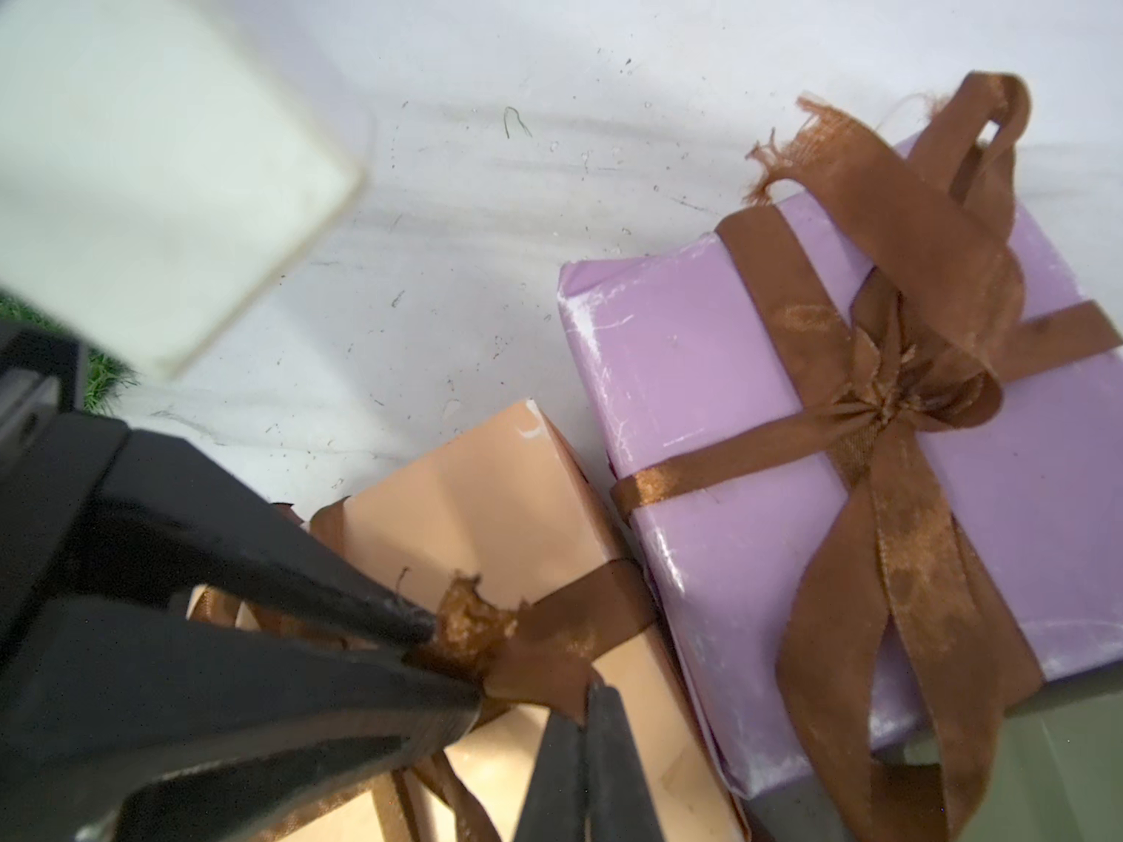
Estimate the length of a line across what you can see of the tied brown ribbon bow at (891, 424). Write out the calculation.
Real size ≈ 16.2 cm
Opposite edges: (783, 697), (1025, 88)
Size in pixels = √((1025 − 783)² + (697 − 88)²) = 655 px
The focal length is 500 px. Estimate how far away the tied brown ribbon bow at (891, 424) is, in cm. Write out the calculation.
Distance from the camera = focal length × real size / size in pixels = 500 × 16.2 / 655 = 12.4 cm
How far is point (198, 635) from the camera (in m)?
0.075
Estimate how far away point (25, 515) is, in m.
0.072
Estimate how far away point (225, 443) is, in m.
0.246
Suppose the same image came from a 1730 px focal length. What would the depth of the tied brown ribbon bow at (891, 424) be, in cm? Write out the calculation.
Distance from the camera = focal length × real size / size in pixels = 1730 × 16.2 / 655 = 42.8 cm
